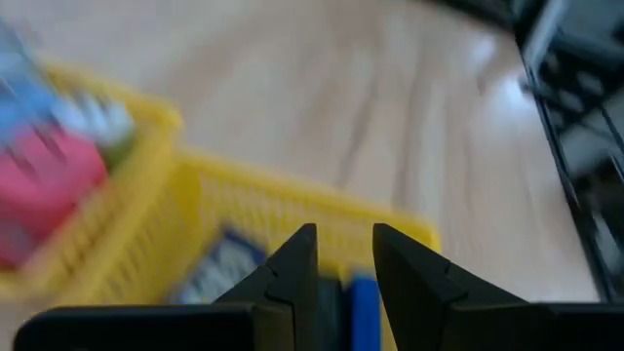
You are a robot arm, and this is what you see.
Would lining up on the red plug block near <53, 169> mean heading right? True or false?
False
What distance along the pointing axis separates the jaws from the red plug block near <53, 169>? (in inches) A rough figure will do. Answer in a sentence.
The forward offset of the red plug block near <53, 169> from the gripper's fingertips along the approach axis is 1 in.
